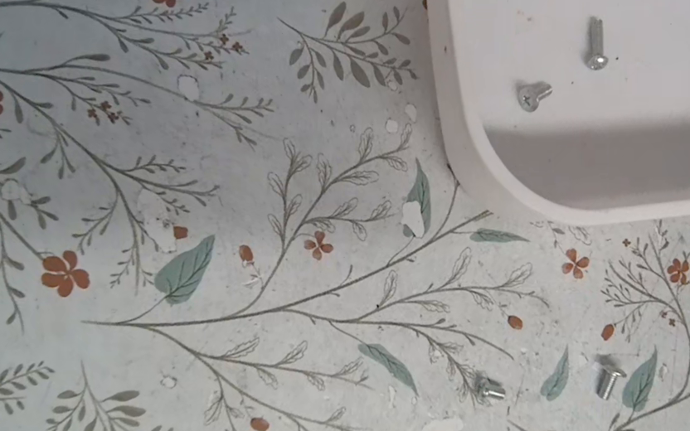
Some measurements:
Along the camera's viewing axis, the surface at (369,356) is 25.3cm out.
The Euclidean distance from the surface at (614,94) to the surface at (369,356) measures 17.3cm.
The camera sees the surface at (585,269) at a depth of 26.7cm.
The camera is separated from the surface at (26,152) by 25.5cm.
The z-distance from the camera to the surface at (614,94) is 27.7cm.
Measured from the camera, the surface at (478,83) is 27.6cm away.
